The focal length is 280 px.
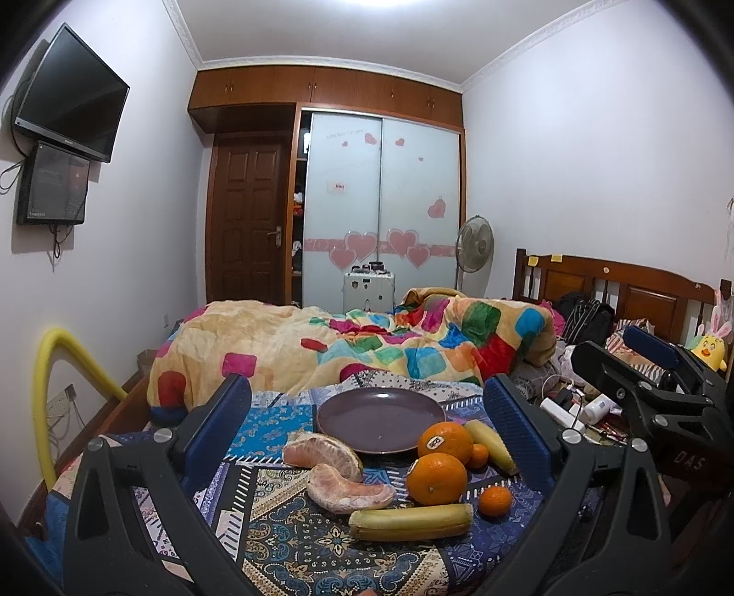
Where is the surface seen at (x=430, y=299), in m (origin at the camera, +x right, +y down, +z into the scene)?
(0.269, 0.016, 1.198)

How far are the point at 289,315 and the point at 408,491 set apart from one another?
0.932 m

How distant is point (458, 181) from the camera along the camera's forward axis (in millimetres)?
2345

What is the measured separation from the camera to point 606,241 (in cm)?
103.7

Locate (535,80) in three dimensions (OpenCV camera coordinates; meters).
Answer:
(1.162, -1.499, 1.262)

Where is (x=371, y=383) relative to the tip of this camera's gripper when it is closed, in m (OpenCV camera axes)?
(0.007, 0.156, 0.465)

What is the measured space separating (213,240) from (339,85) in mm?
1909

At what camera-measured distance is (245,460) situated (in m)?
0.297

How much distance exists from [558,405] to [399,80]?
2710 mm

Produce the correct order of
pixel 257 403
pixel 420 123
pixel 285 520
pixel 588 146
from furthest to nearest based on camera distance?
pixel 420 123 → pixel 588 146 → pixel 257 403 → pixel 285 520

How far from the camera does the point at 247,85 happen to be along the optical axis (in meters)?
1.745

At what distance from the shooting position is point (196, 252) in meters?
2.446

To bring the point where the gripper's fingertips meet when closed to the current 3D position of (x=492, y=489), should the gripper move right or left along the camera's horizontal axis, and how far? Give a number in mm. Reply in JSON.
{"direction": "right", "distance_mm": 130}

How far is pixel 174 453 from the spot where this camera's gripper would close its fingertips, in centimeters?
9.2

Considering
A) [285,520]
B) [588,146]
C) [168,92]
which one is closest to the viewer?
[285,520]

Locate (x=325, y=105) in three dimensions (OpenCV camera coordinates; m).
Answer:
(-0.354, -1.582, 1.944)

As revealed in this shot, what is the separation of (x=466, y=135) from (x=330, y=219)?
1.525m

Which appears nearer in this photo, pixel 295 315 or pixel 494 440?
pixel 494 440

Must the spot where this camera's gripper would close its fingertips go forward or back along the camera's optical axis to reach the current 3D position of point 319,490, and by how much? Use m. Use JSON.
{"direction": "forward", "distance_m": 0.109}

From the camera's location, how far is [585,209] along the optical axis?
115.2cm

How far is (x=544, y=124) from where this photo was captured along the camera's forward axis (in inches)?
51.93

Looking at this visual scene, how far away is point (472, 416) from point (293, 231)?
206.4 centimetres

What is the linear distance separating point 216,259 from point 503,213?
2631 mm

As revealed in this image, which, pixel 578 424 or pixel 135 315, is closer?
pixel 578 424

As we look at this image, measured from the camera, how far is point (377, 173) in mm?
2186

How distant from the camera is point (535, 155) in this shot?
147.2cm

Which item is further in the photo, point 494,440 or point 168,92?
point 168,92
